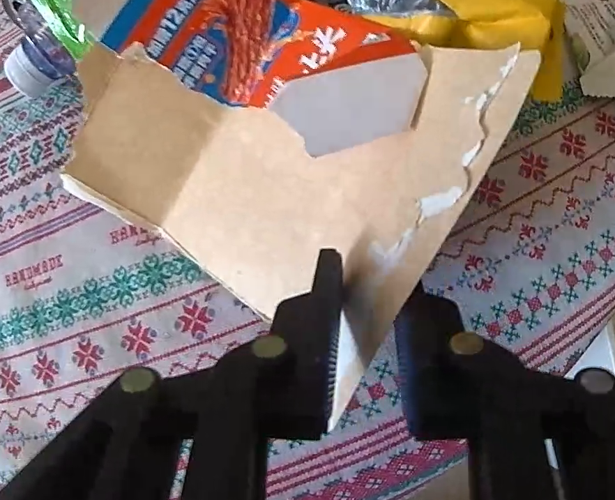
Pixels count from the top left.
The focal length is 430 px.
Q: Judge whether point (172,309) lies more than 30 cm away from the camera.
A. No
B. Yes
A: A
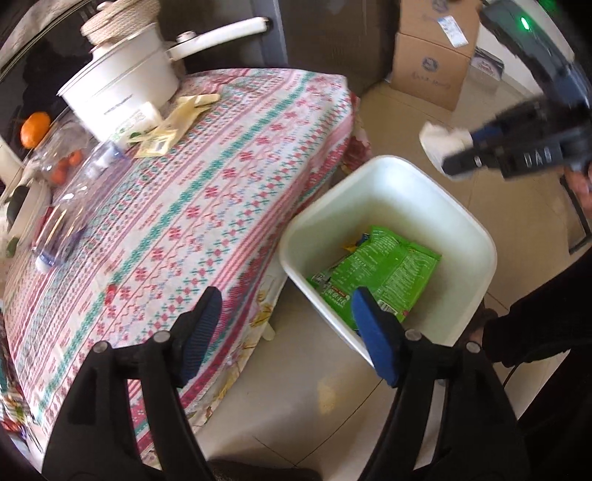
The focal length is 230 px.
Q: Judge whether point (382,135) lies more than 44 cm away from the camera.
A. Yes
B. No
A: A
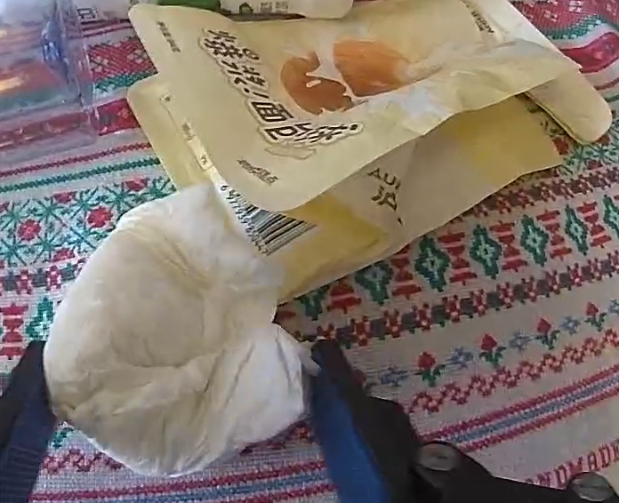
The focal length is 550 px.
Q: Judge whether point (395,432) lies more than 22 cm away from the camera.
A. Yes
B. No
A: B
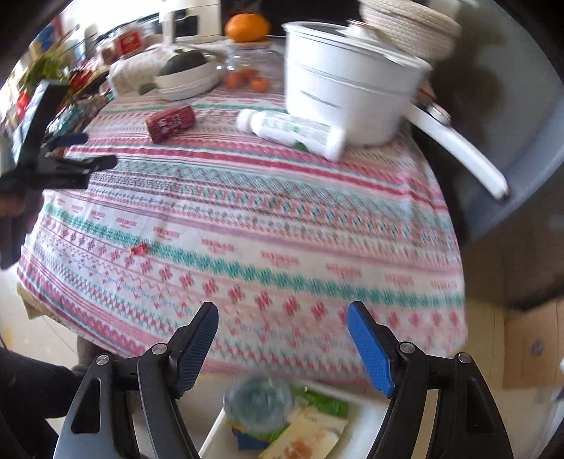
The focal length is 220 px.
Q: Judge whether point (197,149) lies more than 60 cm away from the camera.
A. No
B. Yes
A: A
